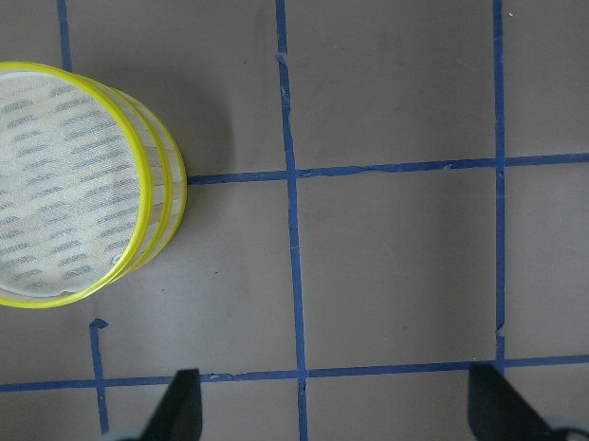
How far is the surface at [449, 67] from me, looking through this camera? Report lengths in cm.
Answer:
48.4 cm.
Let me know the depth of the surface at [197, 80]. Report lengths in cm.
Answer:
49.2 cm.
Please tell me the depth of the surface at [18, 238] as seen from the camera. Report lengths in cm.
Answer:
42.8 cm.
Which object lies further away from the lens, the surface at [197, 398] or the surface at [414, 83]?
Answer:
The surface at [414, 83].
